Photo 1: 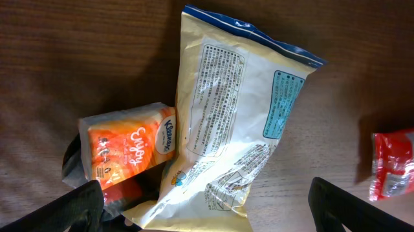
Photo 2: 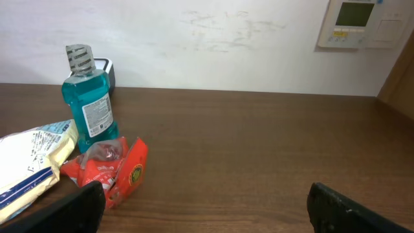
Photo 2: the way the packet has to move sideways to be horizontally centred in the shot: right.
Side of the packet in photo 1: right.
